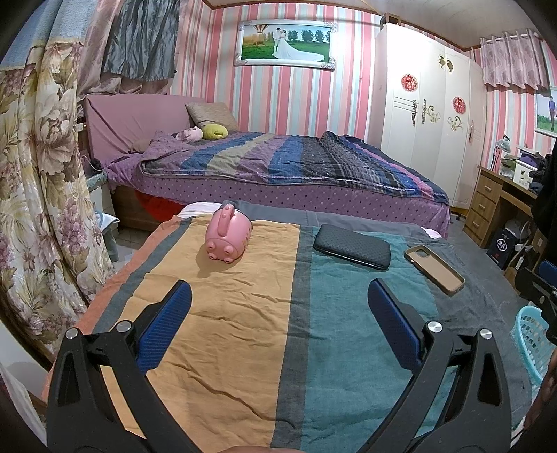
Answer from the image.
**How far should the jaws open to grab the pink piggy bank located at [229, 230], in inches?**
2.8

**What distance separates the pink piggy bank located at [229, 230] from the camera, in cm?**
33.6

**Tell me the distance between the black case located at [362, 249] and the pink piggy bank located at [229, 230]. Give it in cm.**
24.5

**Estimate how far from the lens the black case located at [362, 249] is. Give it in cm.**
38.5

